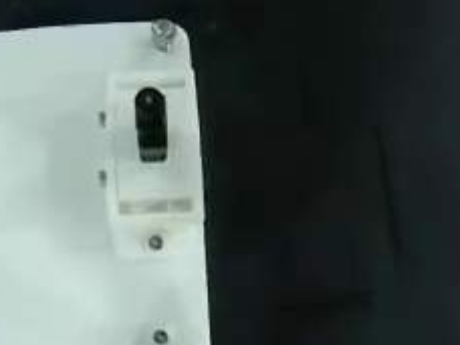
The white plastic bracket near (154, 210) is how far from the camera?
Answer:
12.8 cm
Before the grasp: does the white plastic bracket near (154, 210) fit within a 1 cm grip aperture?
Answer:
no
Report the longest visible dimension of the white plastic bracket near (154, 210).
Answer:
6.3 cm
